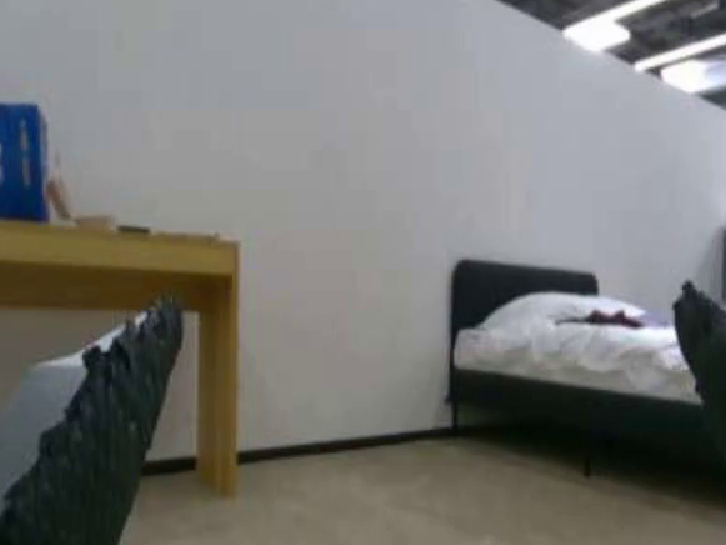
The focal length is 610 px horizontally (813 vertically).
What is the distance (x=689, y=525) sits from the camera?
7.297 feet

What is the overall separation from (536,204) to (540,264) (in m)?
0.309

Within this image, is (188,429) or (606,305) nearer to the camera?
(188,429)

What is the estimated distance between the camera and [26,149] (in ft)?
7.008

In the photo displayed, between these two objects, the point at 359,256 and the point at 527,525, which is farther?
the point at 359,256

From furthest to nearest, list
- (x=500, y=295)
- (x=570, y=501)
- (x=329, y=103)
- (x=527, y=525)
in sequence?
1. (x=500, y=295)
2. (x=329, y=103)
3. (x=570, y=501)
4. (x=527, y=525)

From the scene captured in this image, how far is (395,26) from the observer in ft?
11.561

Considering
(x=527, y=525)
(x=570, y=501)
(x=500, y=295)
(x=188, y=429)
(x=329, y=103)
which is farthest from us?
(x=500, y=295)

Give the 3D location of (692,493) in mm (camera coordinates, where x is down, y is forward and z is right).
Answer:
(737, 2626, 1472)

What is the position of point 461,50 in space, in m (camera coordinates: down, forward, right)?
(-1.019, 3.798, 0.611)

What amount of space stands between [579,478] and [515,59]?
85.68 inches

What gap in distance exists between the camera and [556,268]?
4.285 meters

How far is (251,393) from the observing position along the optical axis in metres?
2.962

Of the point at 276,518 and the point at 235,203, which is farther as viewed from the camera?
the point at 235,203

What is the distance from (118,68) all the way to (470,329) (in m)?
2.160

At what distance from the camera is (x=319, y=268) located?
10.495ft

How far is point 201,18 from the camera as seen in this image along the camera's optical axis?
9.495ft

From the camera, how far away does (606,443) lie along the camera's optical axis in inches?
142.74

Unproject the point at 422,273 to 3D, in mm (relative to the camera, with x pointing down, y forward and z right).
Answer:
(5, 3588, 356)

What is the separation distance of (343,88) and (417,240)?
2.560 feet

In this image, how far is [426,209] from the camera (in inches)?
142.52

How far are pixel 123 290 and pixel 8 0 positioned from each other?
3.059ft

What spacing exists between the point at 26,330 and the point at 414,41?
2.306 m
